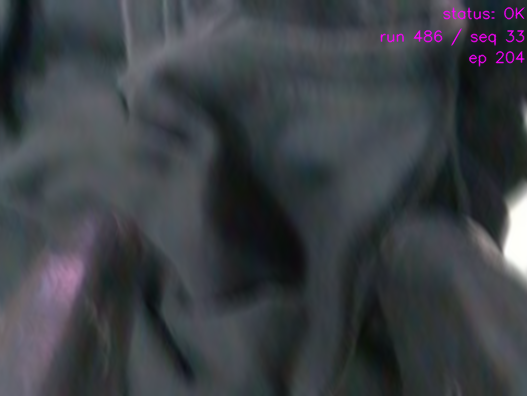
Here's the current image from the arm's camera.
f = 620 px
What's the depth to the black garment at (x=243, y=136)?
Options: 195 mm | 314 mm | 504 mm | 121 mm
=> 121 mm
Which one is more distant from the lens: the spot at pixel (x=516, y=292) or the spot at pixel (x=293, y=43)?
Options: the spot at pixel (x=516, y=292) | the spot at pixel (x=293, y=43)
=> the spot at pixel (x=293, y=43)
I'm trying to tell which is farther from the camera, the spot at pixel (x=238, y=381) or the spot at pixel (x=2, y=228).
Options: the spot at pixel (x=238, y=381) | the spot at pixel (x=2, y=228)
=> the spot at pixel (x=2, y=228)
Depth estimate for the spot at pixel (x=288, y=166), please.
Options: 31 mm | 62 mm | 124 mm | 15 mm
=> 124 mm
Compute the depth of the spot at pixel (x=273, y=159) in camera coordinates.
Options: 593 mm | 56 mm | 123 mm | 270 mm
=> 123 mm
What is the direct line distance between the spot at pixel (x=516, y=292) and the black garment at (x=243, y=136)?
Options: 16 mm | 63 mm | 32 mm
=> 63 mm
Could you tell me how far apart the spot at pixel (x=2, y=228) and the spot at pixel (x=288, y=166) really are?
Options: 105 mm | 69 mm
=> 69 mm
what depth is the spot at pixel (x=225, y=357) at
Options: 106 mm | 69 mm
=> 106 mm
